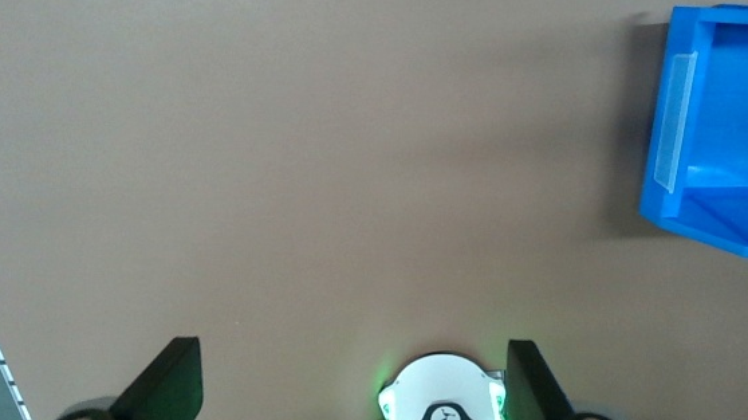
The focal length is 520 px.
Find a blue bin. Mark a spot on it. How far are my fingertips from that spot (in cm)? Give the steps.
Where the fingertips would meet: pixel (354, 373), depth ≈ 16.4 cm
Blue bin: pixel (727, 185), depth ≈ 65.1 cm
Ahead = object depth − fingertip depth = 65.1 − 16.4 = 48.7 cm
Right of the fingertips ≈ 44.0 cm
Down from the fingertips ≈ -5.1 cm
Distance = √(ahead² + right² + down²) = √(48.7² + 44.0² + (-5.1)²) = 65.8 cm
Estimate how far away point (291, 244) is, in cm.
69.4
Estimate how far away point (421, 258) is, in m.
0.695
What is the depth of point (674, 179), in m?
0.575
